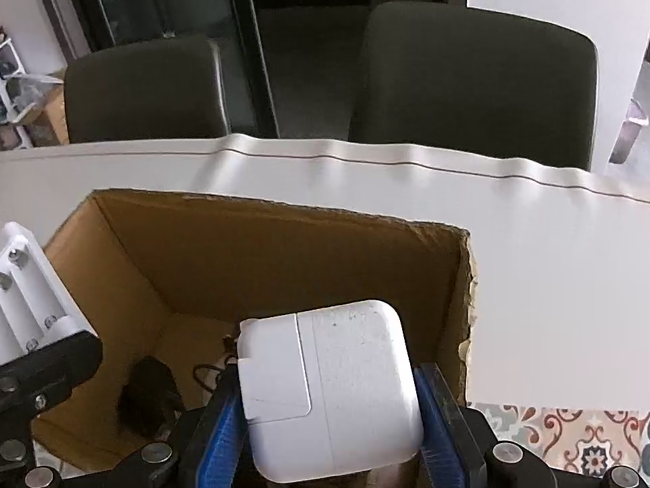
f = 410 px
For a 9.1 cm opening, is the power adapter narrow enough? Answer yes or no.

yes

Would you say the power adapter or the chairs is farther from the camera?

chairs

